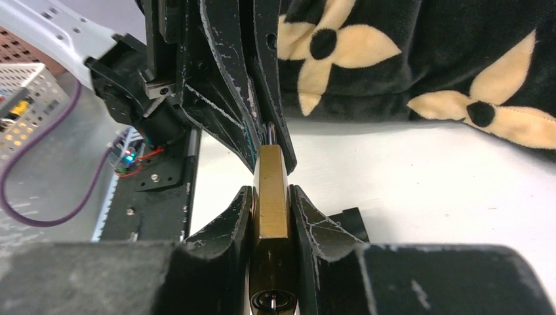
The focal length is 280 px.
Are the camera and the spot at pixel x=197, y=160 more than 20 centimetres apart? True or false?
true
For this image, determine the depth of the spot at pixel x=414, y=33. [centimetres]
approximately 28.9 centimetres
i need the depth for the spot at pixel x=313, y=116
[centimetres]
approximately 36.6 centimetres
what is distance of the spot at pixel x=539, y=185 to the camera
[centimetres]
approximately 28.3 centimetres
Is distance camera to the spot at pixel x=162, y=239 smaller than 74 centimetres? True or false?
true
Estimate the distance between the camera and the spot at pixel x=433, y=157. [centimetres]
approximately 32.7 centimetres
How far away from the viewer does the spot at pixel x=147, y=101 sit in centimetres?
approximately 34.0 centimetres
